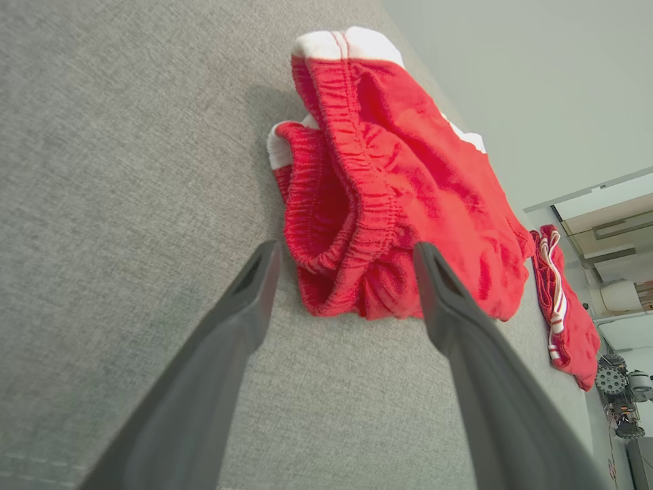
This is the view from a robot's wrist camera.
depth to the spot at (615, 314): 3.082 m
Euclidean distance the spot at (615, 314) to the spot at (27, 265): 4.210 m
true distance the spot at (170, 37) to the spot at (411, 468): 0.258 m
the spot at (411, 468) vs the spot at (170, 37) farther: the spot at (411, 468)
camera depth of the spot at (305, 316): 0.155 m
